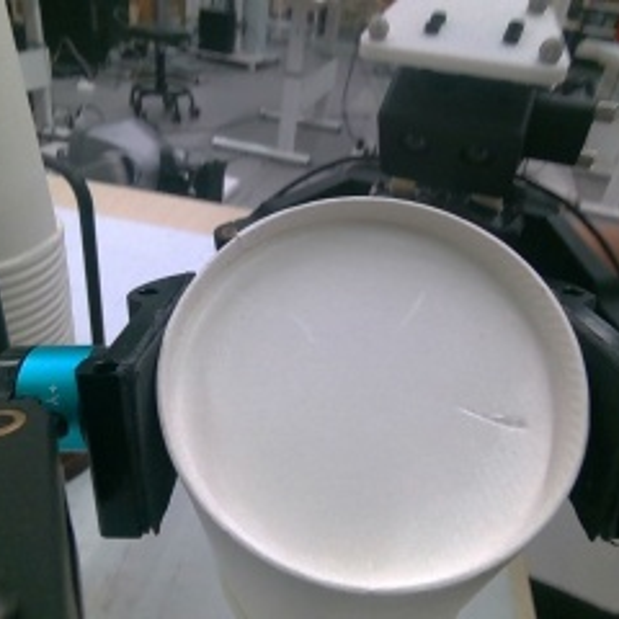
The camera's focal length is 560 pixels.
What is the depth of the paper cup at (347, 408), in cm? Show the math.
Actual size ≈ 5.8 cm
Endpoints: (161, 408), (586, 408)
Size in the image = 586 - 161 = 425 px
Distance from the camera = focal length · actual size / size in the image = 560 · 5.8 / 425 = 7.6 cm
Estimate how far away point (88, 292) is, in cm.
27.7
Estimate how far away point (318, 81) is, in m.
2.910
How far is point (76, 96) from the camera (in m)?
3.080
